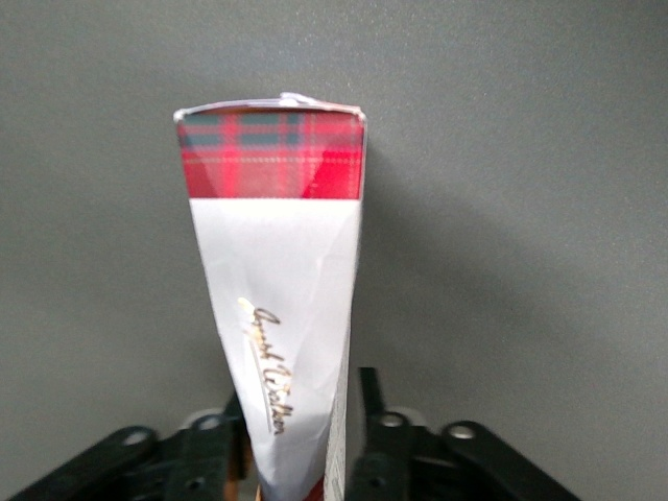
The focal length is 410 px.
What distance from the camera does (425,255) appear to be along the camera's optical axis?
19.5 cm

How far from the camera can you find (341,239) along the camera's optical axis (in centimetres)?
9.0

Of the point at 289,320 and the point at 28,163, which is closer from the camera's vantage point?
the point at 289,320

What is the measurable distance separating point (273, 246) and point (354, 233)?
0.059 ft

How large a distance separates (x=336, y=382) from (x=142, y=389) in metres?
0.178

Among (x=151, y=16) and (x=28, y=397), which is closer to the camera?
(x=151, y=16)

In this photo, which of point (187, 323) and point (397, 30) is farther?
point (187, 323)

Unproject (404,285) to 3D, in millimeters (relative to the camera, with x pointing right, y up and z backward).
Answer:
(33, -15, -200)

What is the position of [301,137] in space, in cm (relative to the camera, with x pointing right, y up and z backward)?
(-0.8, 2.5, -8.5)

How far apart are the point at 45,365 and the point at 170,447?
169mm

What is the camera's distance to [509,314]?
19.9 cm

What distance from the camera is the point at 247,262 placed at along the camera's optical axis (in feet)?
0.293

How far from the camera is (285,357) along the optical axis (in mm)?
94

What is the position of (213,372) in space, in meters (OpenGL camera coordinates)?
(-0.068, -0.064, -0.222)

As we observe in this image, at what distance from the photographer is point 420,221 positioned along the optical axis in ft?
0.627

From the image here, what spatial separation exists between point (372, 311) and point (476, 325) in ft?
0.172

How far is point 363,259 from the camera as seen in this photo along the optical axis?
19.8 centimetres

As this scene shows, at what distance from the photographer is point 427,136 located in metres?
0.181

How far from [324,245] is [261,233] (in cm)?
1.4

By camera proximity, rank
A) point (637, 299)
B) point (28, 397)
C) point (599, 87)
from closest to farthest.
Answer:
point (599, 87) < point (637, 299) < point (28, 397)

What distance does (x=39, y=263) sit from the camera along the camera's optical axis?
0.214 meters

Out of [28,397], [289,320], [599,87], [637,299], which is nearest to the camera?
[289,320]

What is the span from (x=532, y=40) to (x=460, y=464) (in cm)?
16.6
